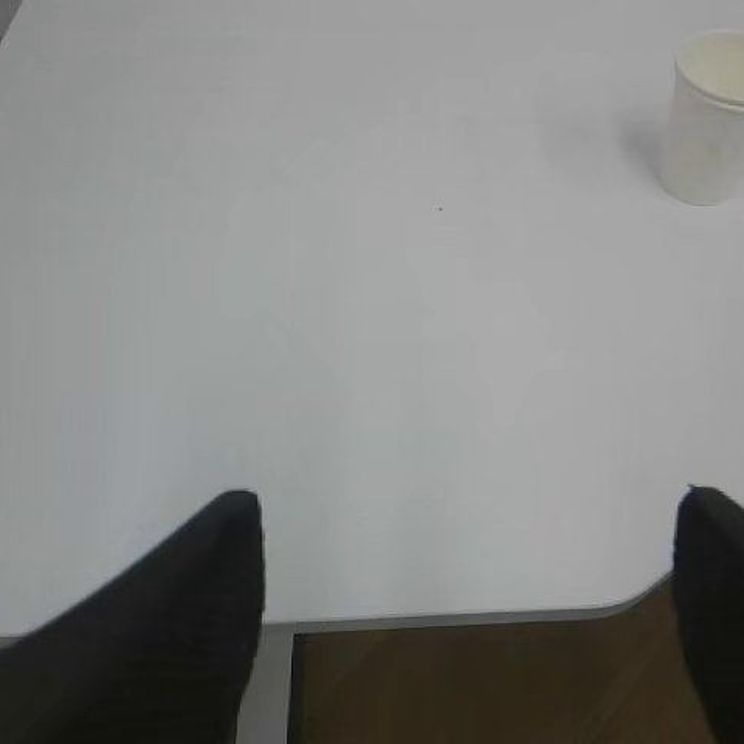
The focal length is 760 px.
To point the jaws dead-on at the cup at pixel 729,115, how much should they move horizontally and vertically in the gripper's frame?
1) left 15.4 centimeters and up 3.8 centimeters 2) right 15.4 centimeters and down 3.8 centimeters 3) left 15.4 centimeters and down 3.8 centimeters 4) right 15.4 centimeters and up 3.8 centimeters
4
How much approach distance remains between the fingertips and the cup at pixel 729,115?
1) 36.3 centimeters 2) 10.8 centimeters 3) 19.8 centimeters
1
